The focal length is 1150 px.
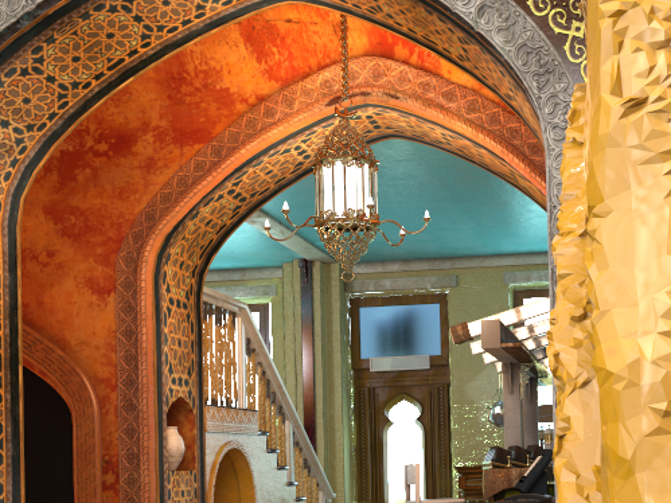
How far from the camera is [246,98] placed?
1032 centimetres

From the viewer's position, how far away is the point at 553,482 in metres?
12.7

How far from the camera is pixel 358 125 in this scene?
35.0ft

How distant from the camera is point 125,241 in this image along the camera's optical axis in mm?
10380

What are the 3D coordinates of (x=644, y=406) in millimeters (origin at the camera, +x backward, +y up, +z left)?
(-430, -59, -118)

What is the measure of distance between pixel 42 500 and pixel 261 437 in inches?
97.6

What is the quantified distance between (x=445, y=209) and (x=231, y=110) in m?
4.59

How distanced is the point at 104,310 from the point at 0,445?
2.64 meters

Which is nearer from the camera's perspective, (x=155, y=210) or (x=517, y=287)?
(x=155, y=210)

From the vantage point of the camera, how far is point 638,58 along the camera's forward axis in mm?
456

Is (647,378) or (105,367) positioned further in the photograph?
(105,367)

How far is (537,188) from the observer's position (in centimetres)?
984

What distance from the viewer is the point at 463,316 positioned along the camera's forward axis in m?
17.4

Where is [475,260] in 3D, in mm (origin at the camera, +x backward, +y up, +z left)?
(-17457, -110, -2056)

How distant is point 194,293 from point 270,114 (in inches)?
77.3

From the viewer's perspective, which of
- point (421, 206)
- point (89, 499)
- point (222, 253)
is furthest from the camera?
point (222, 253)

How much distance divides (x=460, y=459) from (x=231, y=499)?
18.2 feet

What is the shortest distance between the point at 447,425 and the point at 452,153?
287 inches

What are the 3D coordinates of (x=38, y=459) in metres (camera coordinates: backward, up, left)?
(-11.14, -1.93, 2.65)

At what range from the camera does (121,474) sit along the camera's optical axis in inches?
395

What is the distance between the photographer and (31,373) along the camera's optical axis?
1129 centimetres

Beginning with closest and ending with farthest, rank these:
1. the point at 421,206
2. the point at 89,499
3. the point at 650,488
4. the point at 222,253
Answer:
the point at 650,488, the point at 89,499, the point at 421,206, the point at 222,253

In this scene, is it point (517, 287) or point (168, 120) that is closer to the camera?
point (168, 120)
